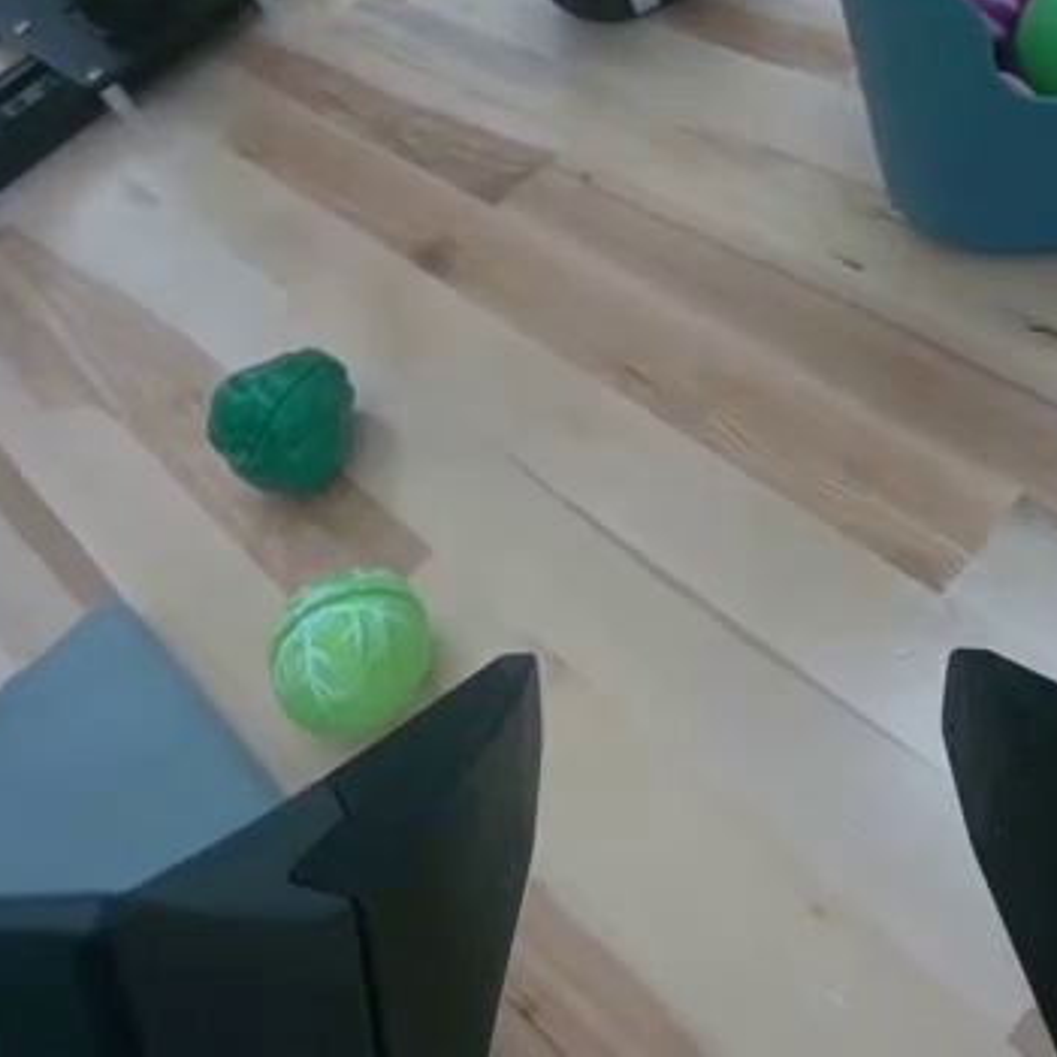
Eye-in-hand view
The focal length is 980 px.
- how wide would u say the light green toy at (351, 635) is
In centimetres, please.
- 4.6 cm.
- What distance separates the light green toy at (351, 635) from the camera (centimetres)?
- 28.5 cm.
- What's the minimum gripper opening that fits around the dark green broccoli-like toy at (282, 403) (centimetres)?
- 4.9 cm.
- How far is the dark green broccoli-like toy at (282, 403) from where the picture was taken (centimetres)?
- 34.5 cm.
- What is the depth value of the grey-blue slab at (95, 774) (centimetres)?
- 31.2 cm.
